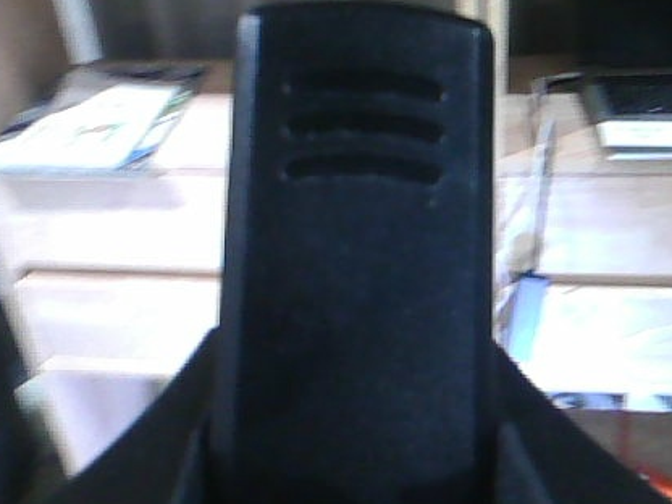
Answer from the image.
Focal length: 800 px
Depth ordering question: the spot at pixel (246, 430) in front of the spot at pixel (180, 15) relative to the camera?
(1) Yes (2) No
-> (1) Yes
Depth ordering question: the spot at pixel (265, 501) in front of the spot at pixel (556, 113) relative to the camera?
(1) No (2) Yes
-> (2) Yes
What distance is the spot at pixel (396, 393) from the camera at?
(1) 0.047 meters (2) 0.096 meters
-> (2) 0.096 meters
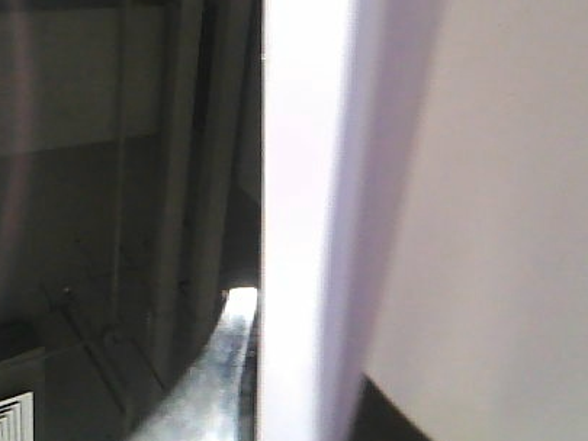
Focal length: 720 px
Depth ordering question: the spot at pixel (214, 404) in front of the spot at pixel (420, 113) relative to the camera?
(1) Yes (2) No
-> (1) Yes
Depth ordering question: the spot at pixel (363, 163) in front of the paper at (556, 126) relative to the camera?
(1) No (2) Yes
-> (2) Yes
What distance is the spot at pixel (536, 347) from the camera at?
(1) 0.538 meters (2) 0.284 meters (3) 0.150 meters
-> (2) 0.284 meters
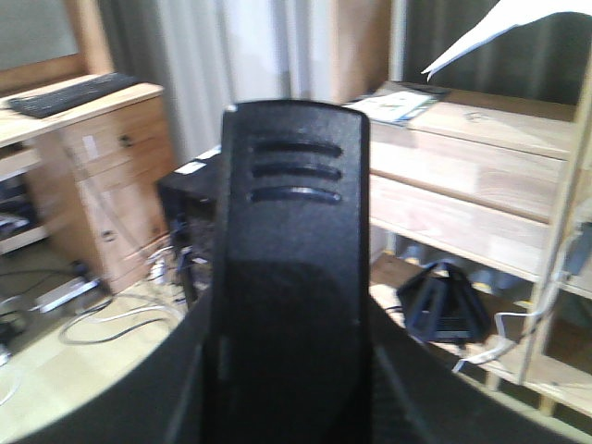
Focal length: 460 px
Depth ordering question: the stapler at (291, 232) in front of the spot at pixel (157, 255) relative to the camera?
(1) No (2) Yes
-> (2) Yes
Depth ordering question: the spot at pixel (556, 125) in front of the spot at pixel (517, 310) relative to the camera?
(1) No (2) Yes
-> (2) Yes
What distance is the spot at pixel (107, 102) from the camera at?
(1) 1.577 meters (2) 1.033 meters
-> (1) 1.577 meters
